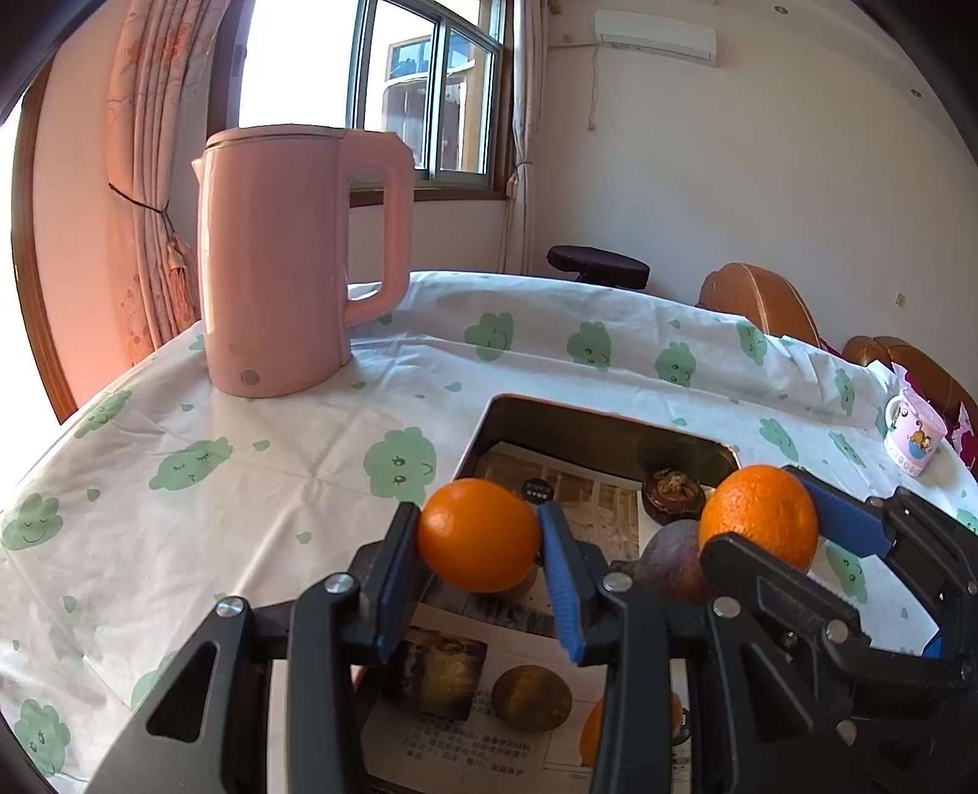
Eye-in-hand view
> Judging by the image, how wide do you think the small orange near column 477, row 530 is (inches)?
1.5 inches wide.
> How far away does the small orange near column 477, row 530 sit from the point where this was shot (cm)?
It's 10.2 centimeters away.
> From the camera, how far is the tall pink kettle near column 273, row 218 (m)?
Estimated at 0.210 meters.
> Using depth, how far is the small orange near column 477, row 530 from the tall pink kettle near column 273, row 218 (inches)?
Approximately 9.9 inches.
